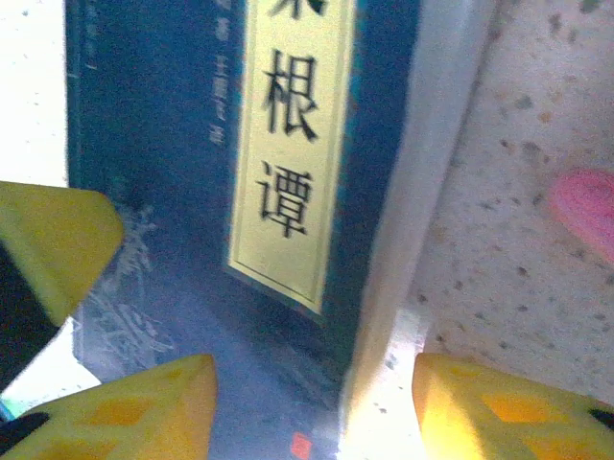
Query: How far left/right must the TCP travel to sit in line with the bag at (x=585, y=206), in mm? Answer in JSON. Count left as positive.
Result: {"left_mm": -49}
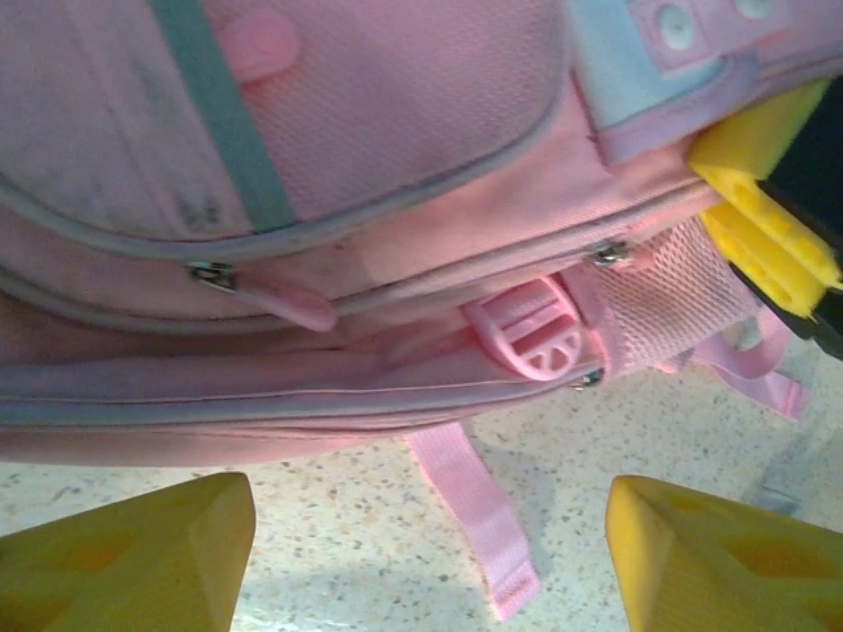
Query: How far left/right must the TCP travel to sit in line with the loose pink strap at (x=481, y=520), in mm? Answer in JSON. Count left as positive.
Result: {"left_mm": -24}
